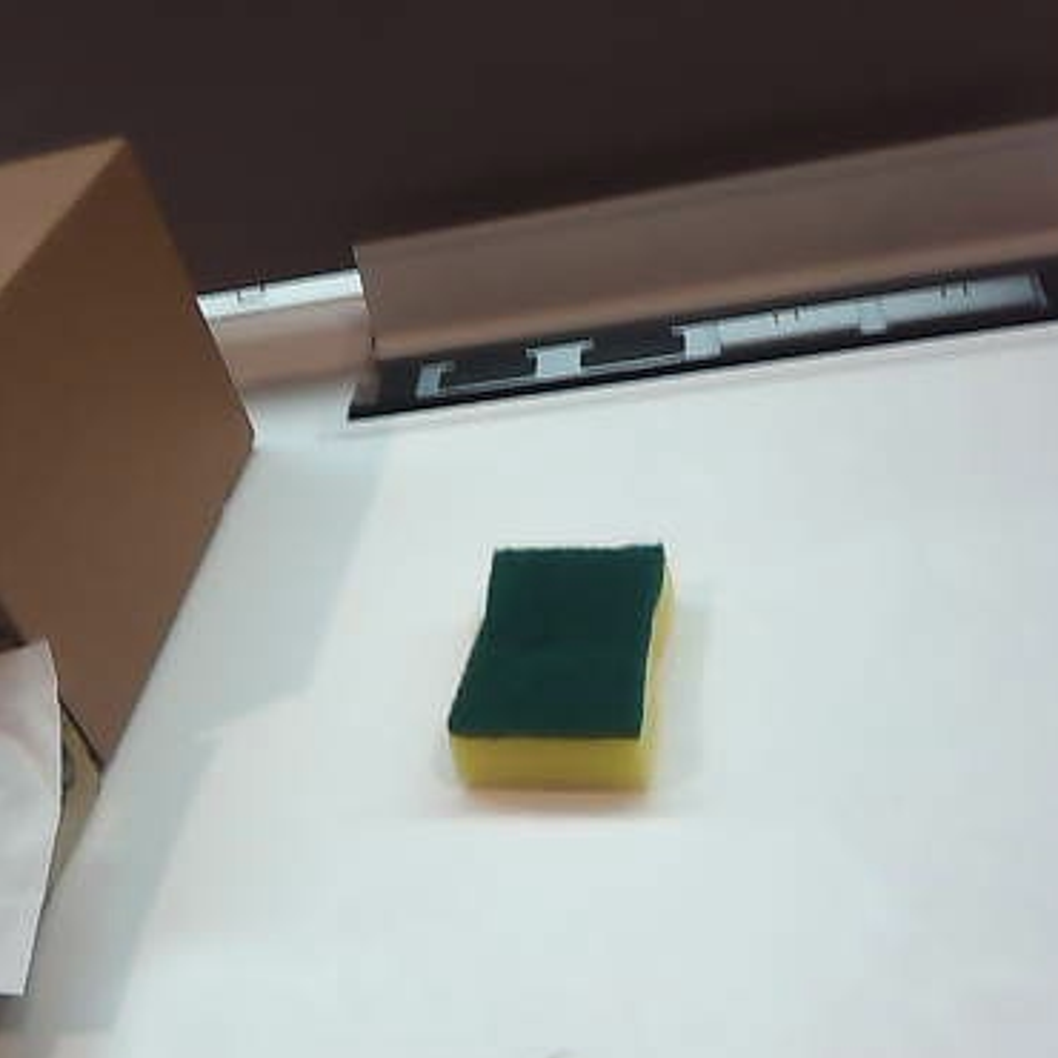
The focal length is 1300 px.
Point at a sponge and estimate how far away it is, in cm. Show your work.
Pixel: (553, 696)
Endpoints: (469, 661), (652, 667)
Size in pixels = √((652 - 469)² + (667 - 661)²) = 183 px
True size ≈ 6.8 cm
Distance = focal length · true size / size in pixels = 1300 · 6.8 / 183 = 48.3 cm
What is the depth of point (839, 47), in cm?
66.0
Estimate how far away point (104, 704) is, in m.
0.533
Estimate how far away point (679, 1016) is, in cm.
38.9
